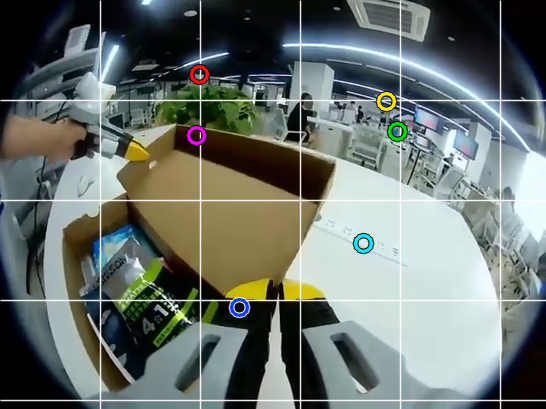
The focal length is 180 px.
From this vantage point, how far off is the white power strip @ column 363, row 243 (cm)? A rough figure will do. About 34 cm
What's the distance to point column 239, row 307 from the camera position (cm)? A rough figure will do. About 8 cm
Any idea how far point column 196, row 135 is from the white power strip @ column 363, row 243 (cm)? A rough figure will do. About 39 cm
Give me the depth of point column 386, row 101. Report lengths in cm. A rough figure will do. About 447 cm
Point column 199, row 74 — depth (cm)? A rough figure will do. About 470 cm
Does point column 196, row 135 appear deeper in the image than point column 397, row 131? No
